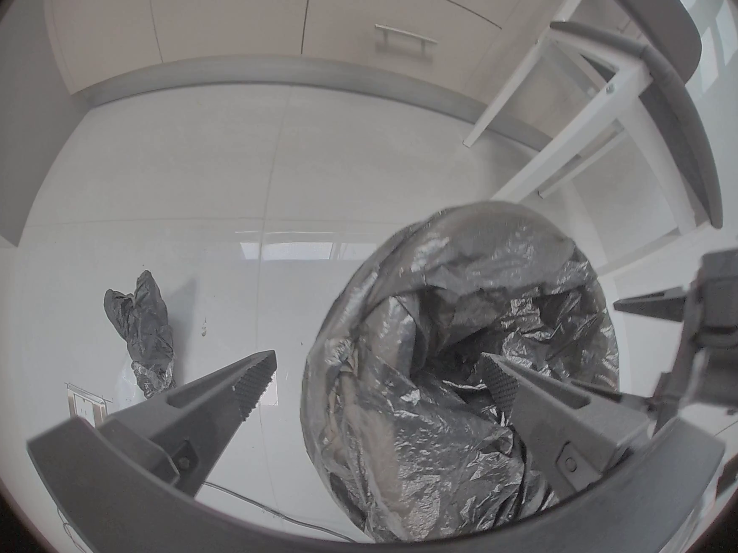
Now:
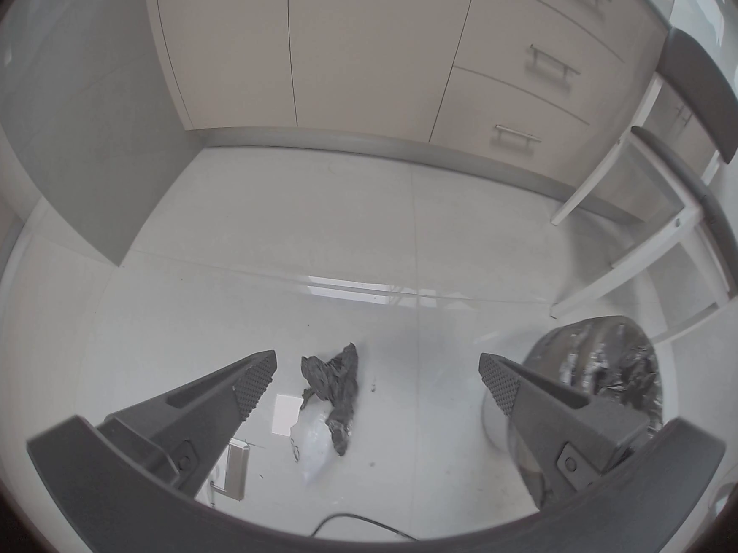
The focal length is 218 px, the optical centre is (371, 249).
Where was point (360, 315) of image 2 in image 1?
[195, 248]
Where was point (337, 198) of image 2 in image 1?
[197, 128]
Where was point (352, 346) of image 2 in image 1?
[146, 274]
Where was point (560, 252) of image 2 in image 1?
[472, 175]
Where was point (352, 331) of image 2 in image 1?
[183, 267]
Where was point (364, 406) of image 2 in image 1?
[195, 355]
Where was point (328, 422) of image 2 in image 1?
[133, 365]
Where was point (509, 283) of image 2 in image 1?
[394, 204]
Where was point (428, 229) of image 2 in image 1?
[294, 148]
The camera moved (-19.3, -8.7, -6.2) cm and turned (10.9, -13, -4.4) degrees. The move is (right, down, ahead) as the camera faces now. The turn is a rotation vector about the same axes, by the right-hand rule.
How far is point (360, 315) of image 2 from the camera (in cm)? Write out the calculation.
Same point in image 1: (195, 248)
Lens distortion: too large to triangulate
Estimated depth ~ 41.0 cm
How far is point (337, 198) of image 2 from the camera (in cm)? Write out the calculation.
Same point in image 1: (197, 128)
Lens distortion: too large to triangulate
Estimated depth ~ 56.8 cm
